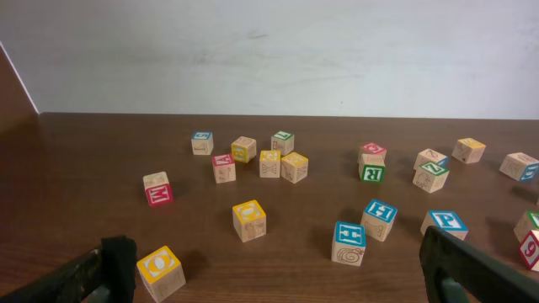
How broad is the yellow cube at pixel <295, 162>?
Best guess: 3.9 cm.
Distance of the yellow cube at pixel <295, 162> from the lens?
Around 39.8 cm.
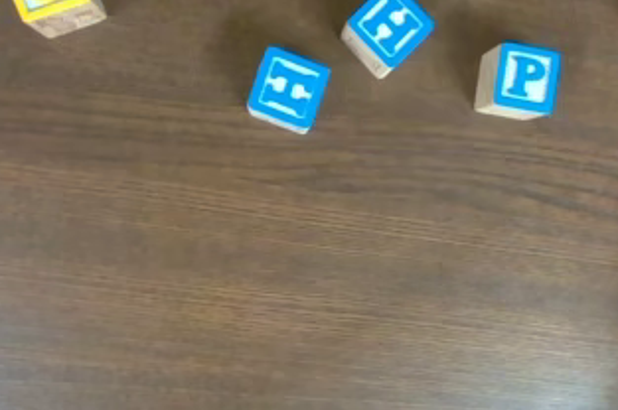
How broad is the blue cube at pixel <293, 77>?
Best guess: 2.9 cm.
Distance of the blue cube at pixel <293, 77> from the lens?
Around 29.1 cm.
